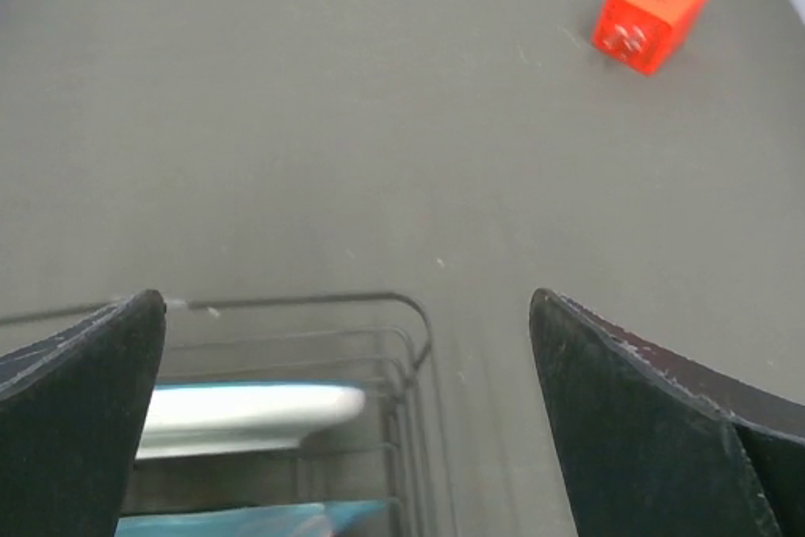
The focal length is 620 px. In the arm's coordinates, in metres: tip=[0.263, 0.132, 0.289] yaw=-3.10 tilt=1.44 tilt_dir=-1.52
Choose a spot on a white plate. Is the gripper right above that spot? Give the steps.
White plate: at (211, 418)
Spot straight below the gripper: (391, 492)
Offset right in the image ≈ -0.057 m
Offset up in the image ≈ -0.004 m
Image right, in the arm's axes = (cos(yaw), sin(yaw)) = (cos(-3.10), sin(-3.10)) = (-0.999, -0.042)
Image up, in the arm's axes = (-sin(yaw), cos(yaw)) = (0.042, -0.999)
Move = offset right · image right + offset up · image up = -0.057 · (-0.999, -0.042) + (-0.004) · (0.042, -0.999) = (0.057, 0.006) m
Target = tip + move = (0.263, 0.132) + (0.057, 0.006) = (0.320, 0.138) m
Distance to move = √(0.057² + 0.006²) = 0.057 m
Lined up (within 0.02 m)? 0.057 ≥ 0.02, so no
